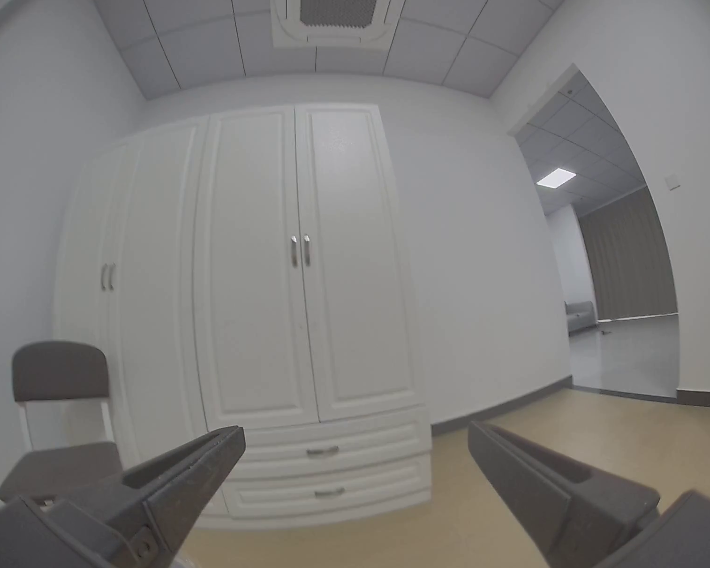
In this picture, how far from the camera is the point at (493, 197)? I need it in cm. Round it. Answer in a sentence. Relative to the camera, the point at (493, 197) sits at a depth of 175 centimeters.
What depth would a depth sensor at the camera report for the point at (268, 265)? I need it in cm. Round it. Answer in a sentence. The depth of the point at (268, 265) is 82 centimeters.
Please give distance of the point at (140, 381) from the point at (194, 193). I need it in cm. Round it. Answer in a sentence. As the crow flies, the point at (140, 381) to the point at (194, 193) is 74 centimeters.
